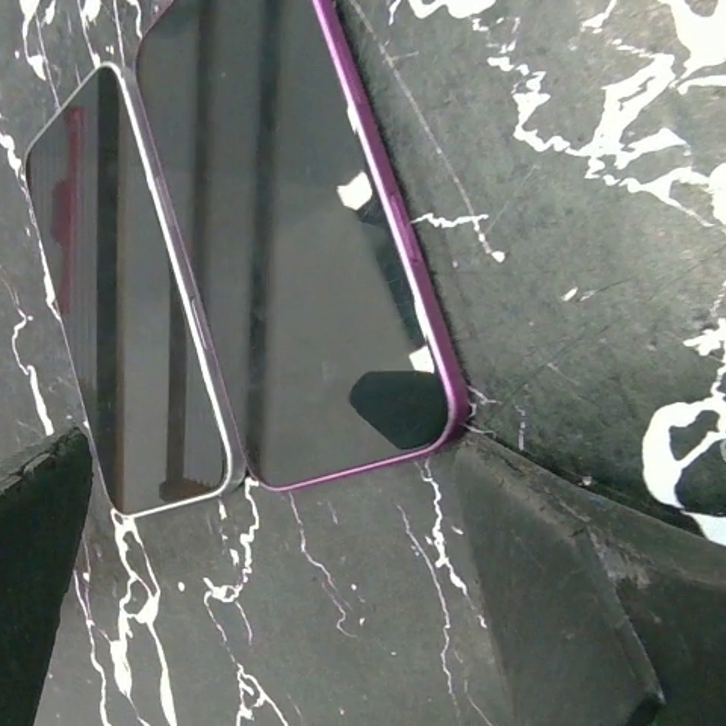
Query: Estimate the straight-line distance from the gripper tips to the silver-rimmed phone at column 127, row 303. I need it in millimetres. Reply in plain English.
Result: Looks like 105 mm.
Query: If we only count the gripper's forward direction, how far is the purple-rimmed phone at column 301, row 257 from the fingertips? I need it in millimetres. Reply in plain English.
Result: The purple-rimmed phone at column 301, row 257: 55 mm.
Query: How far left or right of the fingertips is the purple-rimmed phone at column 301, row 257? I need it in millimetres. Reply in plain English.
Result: It's 8 mm to the right.
